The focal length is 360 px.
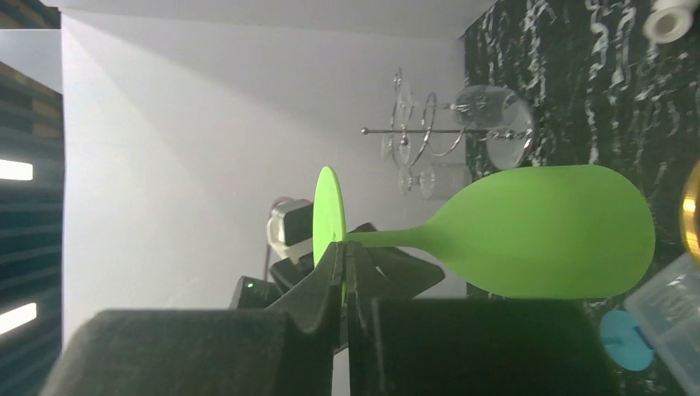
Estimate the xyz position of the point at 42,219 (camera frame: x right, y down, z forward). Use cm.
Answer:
(-221.7, 12.5, 254.5)

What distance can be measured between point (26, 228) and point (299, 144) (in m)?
2.612

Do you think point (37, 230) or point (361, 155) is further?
point (37, 230)

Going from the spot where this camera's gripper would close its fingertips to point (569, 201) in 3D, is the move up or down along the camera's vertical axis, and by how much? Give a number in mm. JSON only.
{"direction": "up", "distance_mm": 19}

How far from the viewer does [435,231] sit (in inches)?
7.36

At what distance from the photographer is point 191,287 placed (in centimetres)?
85.5

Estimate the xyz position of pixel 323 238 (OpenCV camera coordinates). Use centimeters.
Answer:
(-1.4, 1.9, 18.6)

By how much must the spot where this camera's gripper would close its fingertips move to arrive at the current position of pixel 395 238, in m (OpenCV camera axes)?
(0.025, -0.001, 0.033)

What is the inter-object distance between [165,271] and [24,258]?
2.375 m

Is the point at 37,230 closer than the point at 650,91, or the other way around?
the point at 650,91

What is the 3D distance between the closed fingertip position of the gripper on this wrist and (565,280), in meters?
0.112

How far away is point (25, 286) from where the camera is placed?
2408mm

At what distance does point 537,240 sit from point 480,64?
75.6 cm

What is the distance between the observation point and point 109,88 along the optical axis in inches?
31.97

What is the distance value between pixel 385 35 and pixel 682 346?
83.6cm

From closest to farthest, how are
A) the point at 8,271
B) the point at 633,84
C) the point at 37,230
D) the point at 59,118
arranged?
the point at 633,84 → the point at 8,271 → the point at 37,230 → the point at 59,118

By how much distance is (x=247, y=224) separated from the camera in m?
0.873

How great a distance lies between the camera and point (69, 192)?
80.3 centimetres

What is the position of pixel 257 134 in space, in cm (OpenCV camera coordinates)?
(-22.7, -16.2, 87.0)

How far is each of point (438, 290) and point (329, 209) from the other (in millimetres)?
847

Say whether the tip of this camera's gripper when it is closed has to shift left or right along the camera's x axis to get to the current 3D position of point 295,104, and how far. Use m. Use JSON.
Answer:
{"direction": "left", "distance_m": 0.135}

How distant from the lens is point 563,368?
30 mm

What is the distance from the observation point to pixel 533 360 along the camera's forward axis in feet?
0.100

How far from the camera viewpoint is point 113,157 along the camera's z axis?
0.817 m

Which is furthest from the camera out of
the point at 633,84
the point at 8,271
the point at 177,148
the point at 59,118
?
the point at 59,118

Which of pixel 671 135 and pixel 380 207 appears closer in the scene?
pixel 671 135

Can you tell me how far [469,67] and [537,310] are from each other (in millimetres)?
940
